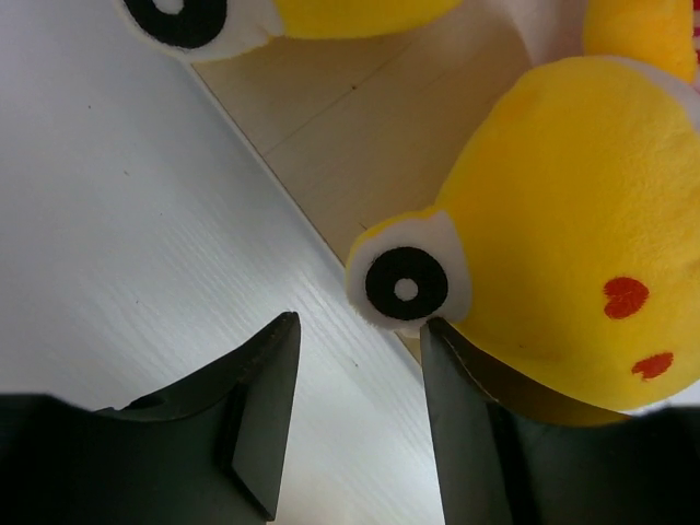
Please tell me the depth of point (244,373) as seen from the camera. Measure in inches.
Seen from the camera, point (244,373) lies at a depth of 3 in.
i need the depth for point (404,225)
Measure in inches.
Relative to the camera, point (404,225) sits at a depth of 5 in.
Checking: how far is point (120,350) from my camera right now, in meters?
The z-distance from the camera to point (120,350) is 0.20 m.
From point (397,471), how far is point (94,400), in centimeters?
The distance from point (397,471) to point (94,400) is 18 cm.
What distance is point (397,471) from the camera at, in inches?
From where the picture was taken, point (397,471) is about 11 in away.
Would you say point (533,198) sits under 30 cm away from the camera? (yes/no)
Yes.
